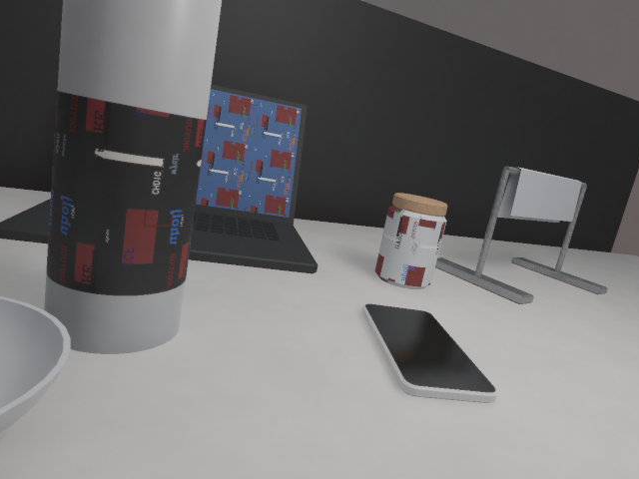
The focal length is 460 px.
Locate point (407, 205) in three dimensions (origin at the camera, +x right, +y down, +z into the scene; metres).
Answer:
(0.105, -0.041, 0.536)

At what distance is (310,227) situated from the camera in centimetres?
81.5

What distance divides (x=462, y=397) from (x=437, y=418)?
0.03 meters

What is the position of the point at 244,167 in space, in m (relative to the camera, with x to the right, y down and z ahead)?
(-0.120, -0.116, 0.740)

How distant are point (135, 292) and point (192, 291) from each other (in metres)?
0.13

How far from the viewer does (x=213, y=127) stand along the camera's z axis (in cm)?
73.3

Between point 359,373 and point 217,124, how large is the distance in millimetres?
529

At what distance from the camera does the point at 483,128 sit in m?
1.07

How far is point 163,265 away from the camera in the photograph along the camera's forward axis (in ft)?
0.99

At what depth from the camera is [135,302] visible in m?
0.30

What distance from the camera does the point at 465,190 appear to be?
1100 millimetres

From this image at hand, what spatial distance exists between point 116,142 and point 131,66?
0.04 m

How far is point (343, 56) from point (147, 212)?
720 millimetres

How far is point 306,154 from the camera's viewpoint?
924 mm

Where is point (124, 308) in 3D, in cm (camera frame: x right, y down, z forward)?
(-12.2, 4.4, 29.4)

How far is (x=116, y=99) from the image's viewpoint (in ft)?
0.86

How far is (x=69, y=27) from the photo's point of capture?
10.30 inches

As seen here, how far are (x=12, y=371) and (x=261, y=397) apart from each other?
0.13m
